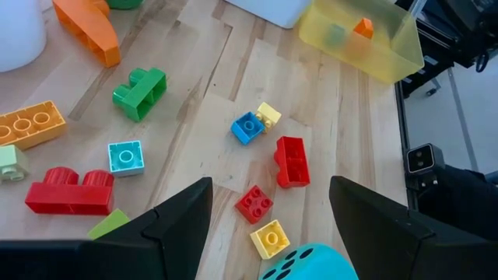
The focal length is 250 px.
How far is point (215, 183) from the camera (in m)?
0.31
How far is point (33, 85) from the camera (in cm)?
28.5
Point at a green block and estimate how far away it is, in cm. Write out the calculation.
Location: (135, 97)
Edge pixels: (123, 109), (159, 70)
Span in the image = sqrt((159 - 123)**2 + (109 - 70)**2) = 53 px
Physical span ~ 6.5 cm
Depth = focal length * physical span / span in the image = 250 * 6.5 / 53 = 30.7 cm
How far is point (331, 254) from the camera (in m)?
0.24
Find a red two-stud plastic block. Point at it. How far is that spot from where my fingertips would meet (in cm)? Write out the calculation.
Where the fingertips would meet: pixel (274, 186), depth ~ 11.0 cm
Red two-stud plastic block: pixel (57, 197), depth ~ 22.0 cm
Ahead = object depth - fingertip depth = 22.0 - 11.0 = 11.0 cm
Right of the fingertips ~ -18.0 cm
Down from the fingertips ~ 2.9 cm
Total distance = sqrt(ahead**2 + right**2 + down**2) = sqrt(11.0**2 + (-18.0)**2 + 2.9**2) = 21.3 cm
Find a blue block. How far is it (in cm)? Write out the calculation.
Location: (127, 164)
Edge pixels: (124, 142), (128, 175)
Span in the image = sqrt((128 - 124)**2 + (175 - 142)**2) = 33 px
Physical span ~ 3.5 cm
Depth = focal length * physical span / span in the image = 250 * 3.5 / 33 = 26.5 cm
